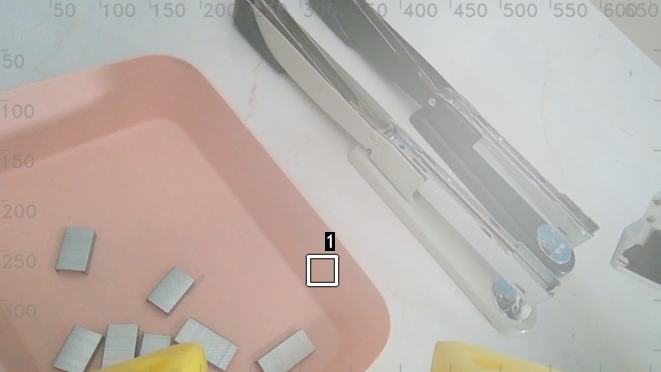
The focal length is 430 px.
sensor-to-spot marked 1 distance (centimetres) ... 21
